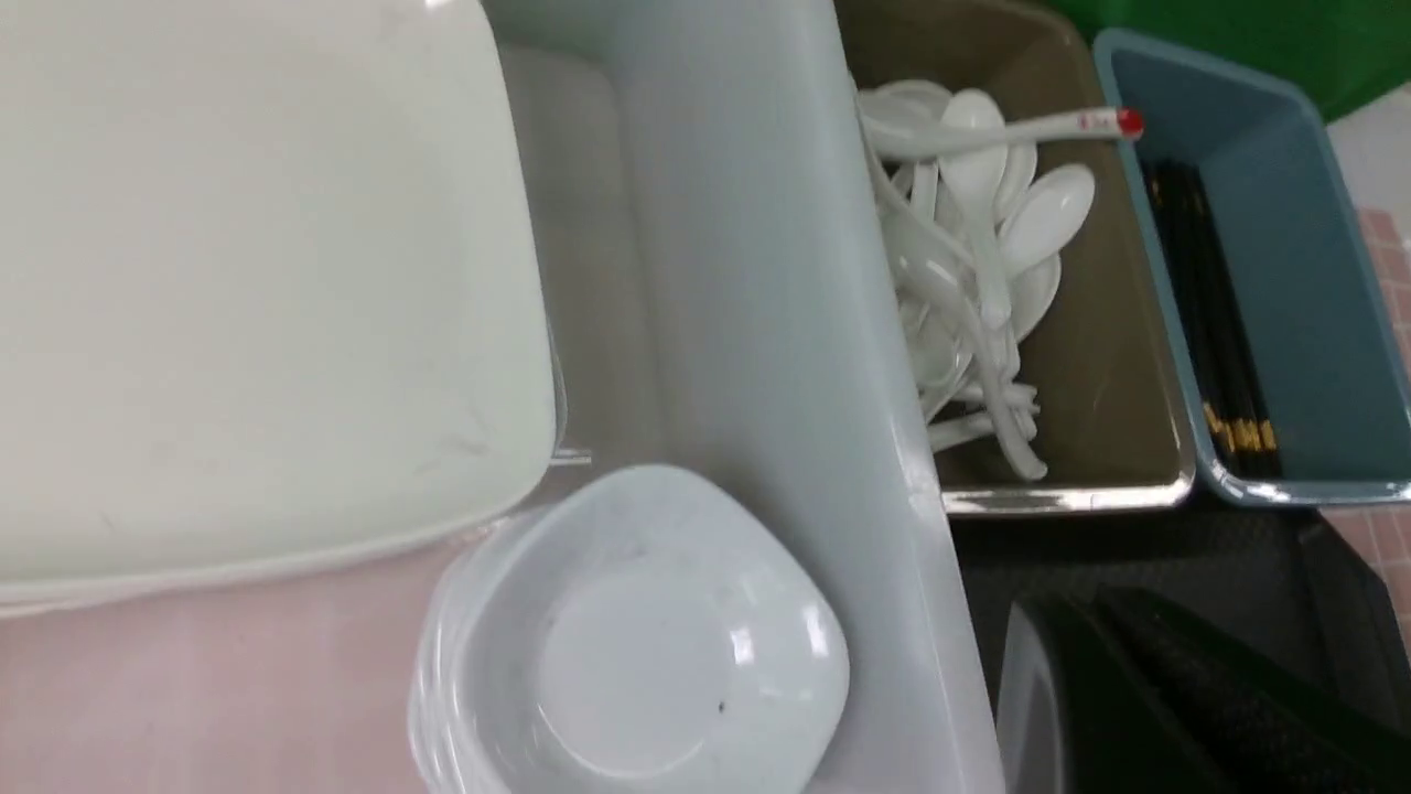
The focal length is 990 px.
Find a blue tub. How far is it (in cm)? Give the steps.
Position in the image: (1231, 119)
Edge pixels: (1209, 56), (1322, 504)
Size in pixels = sqrt((1322 - 1209)^2 + (504 - 56)^2) = 462 px
Actual size: about 29.6 cm
Distance from the camera = focal length * actual size / size in pixels = 990 * 29.6 / 462 = 63.4 cm
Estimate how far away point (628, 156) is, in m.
0.499
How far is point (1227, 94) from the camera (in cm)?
67.0
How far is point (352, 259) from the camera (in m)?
0.357
